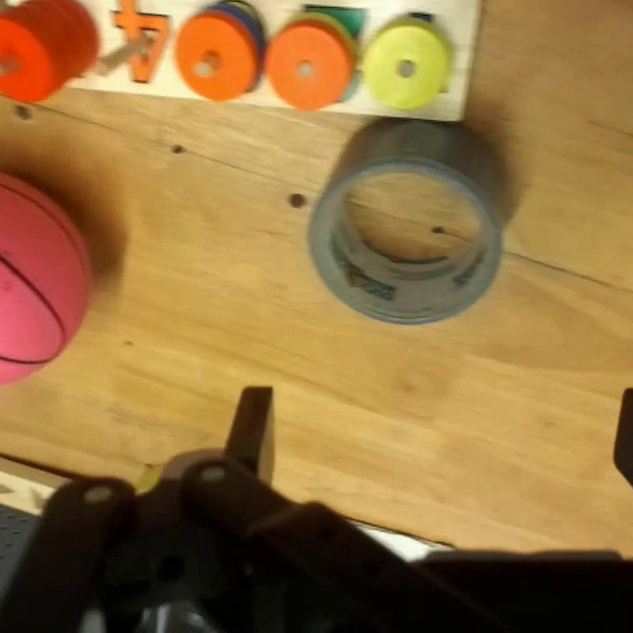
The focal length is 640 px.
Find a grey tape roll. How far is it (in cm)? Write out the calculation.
Position in the image: (403, 291)
Edge pixels: (389, 322), (427, 122)
Size in pixels = sqrt((427 - 389)**2 + (322 - 122)**2) = 204 px
Actual size ~ 9.8 cm
Depth = focal length * actual size / size in pixels = 640 * 9.8 / 204 = 30.7 cm
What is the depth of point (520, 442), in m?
0.433
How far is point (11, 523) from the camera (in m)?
1.222
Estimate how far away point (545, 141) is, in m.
0.300
